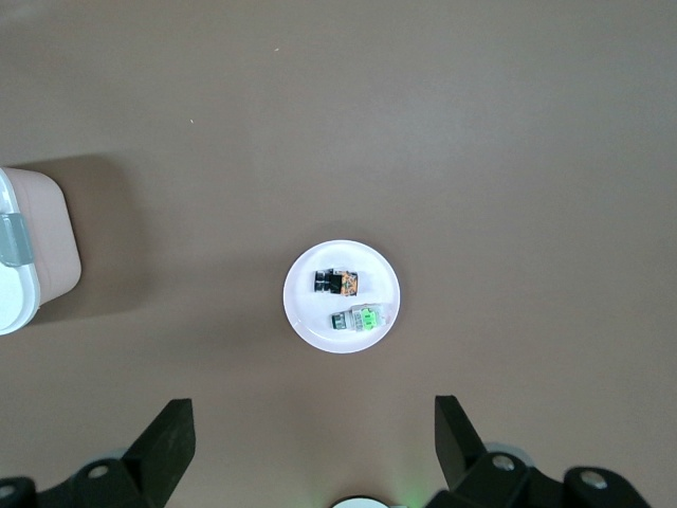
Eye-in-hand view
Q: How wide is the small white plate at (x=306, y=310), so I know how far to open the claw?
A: 18.7cm
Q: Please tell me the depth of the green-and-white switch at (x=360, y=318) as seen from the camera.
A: 64.6cm
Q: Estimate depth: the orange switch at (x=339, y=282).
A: 64.4cm
